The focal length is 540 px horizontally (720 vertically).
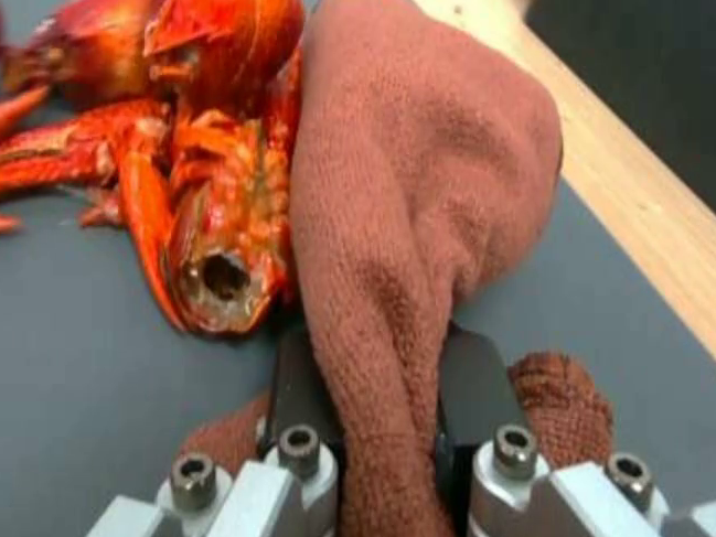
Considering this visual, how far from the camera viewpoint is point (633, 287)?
0.910 ft

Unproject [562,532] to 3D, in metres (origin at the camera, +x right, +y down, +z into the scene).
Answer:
(0.028, 0.028, 0.076)

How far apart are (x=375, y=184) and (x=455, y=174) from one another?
0.104 feet

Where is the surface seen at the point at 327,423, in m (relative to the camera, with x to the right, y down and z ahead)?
(-0.006, 0.022, 0.101)

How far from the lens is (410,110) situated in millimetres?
138

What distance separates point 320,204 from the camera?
0.383ft

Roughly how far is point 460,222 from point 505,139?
0.03 meters

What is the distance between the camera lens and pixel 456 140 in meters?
0.14

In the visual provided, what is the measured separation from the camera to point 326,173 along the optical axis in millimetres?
120

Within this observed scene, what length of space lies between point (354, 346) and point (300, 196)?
0.104 feet

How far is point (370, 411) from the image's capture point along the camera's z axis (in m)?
0.10

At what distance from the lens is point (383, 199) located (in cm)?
11.7

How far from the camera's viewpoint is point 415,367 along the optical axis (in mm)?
107

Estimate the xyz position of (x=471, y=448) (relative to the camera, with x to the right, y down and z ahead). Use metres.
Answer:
(0.020, 0.024, 0.097)

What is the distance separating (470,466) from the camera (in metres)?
0.10
